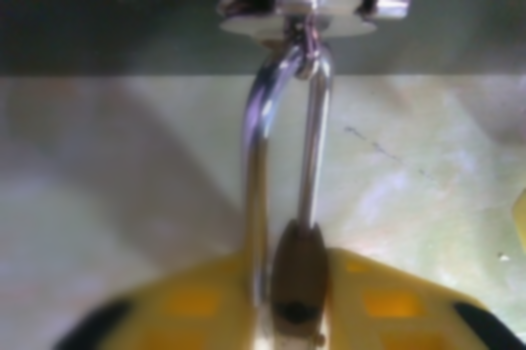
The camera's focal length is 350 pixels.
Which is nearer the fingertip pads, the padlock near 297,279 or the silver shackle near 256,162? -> Pretty sure it's the padlock.
